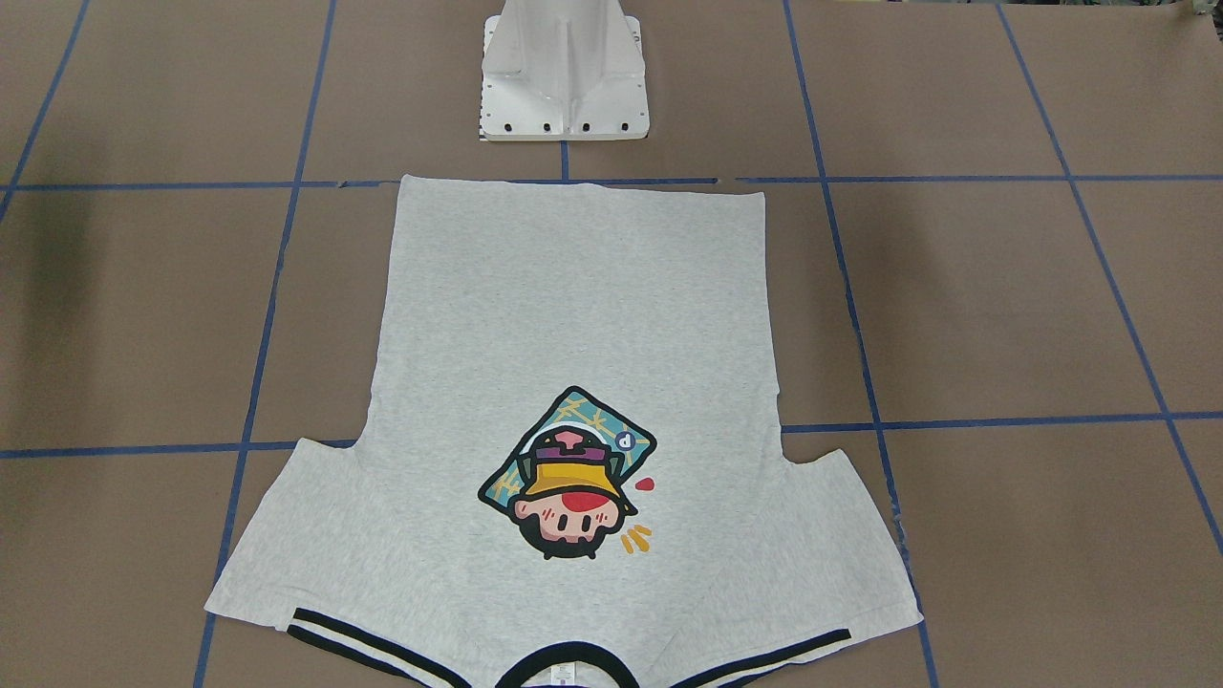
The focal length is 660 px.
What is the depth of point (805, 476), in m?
0.818
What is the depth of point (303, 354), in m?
0.864
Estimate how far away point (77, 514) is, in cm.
77.3
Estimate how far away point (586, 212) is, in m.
0.975
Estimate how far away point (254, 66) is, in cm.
106.9
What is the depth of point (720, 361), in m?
0.884
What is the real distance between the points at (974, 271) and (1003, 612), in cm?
47.1
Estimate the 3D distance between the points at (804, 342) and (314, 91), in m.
0.859
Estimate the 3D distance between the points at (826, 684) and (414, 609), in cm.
46.6
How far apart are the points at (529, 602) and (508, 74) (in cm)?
79.3
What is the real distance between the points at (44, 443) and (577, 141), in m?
0.805
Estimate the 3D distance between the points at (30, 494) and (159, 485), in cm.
14.6
